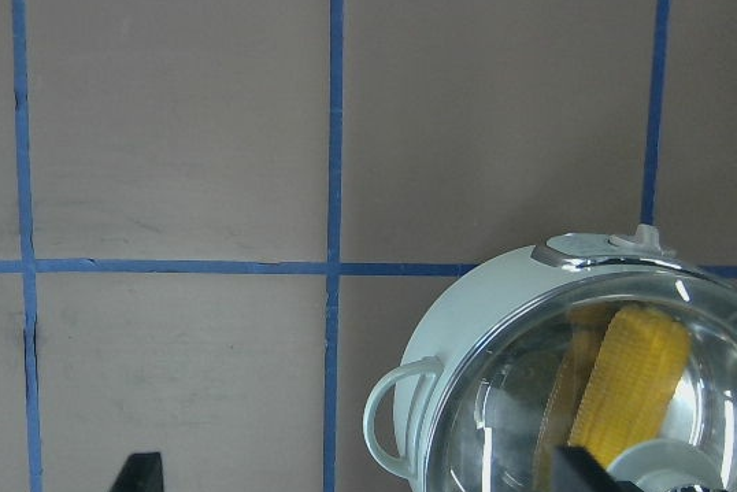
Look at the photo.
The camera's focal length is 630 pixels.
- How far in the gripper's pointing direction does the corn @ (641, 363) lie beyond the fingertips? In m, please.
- Looks like 0.239 metres.
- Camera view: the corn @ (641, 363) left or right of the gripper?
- Should be right.
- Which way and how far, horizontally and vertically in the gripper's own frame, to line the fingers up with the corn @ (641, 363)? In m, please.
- You'd move 0.204 metres right and 0.049 metres down.
